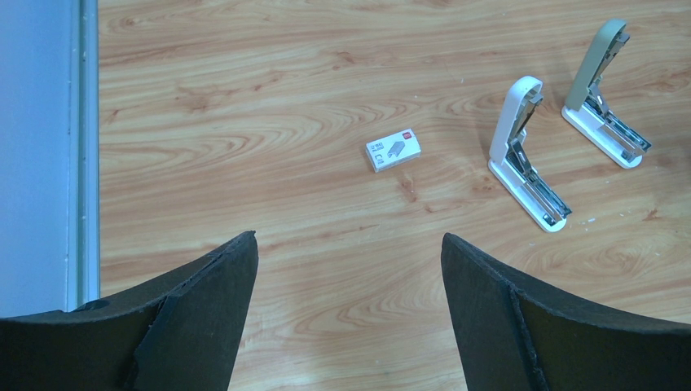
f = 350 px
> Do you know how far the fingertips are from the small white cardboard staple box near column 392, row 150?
24.6 cm.
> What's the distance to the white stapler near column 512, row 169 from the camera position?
37.4 cm.
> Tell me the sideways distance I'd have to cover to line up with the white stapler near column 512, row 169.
Right: 17.2 cm.
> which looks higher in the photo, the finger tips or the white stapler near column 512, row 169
The white stapler near column 512, row 169.
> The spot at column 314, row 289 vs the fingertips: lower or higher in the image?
Lower.
